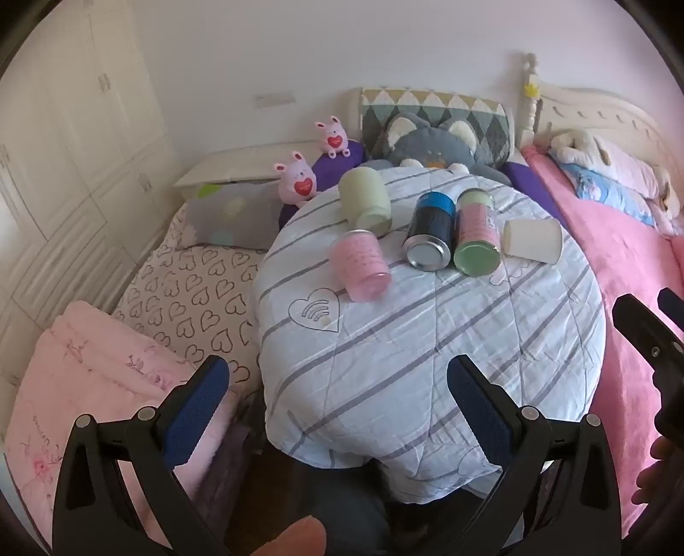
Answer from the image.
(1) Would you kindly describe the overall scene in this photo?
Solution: The photo shows a bedroom with pale walls, white cupboards on the left and bedding in pink, white and purple. A few cylindrical containers lie on a striped quilt in the middle, with plush toys behind them. Black gripper jaws reach in from the bottom of the view.
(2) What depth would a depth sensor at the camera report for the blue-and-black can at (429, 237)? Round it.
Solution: 30 centimetres
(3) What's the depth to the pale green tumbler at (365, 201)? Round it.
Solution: 37 centimetres
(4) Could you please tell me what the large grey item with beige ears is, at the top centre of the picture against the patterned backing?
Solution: A plush toy animal
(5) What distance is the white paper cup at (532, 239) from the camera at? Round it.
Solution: 30 centimetres
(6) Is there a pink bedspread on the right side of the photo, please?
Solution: Yes, there is.
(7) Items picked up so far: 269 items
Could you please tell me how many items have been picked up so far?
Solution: 269 items
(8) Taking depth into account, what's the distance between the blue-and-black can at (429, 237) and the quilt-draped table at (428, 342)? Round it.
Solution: 13 centimetres
